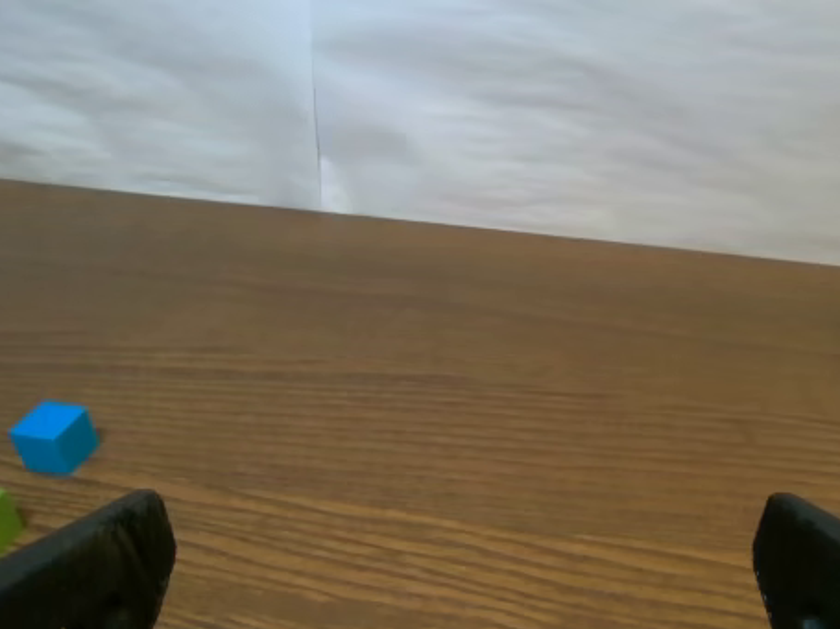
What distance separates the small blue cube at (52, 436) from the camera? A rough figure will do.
Approx. 31 centimeters

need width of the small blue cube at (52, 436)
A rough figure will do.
Approx. 4 centimeters

